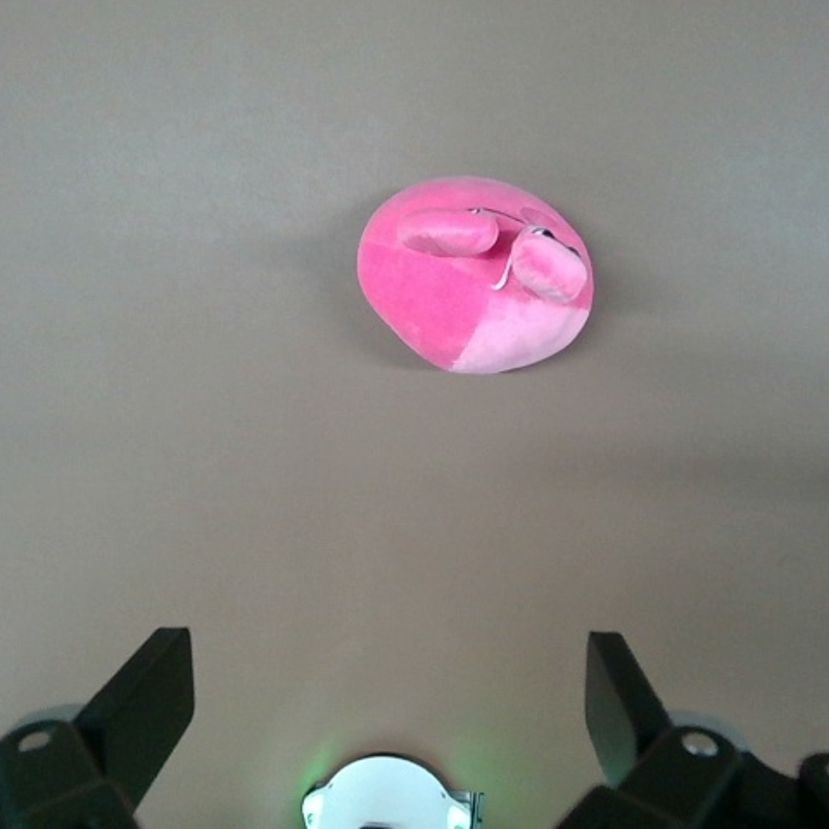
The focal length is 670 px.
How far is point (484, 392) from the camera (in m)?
0.624
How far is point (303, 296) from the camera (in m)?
0.616
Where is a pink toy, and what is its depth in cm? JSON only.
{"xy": [474, 268], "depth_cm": 45.2}
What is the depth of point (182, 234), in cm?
61.2
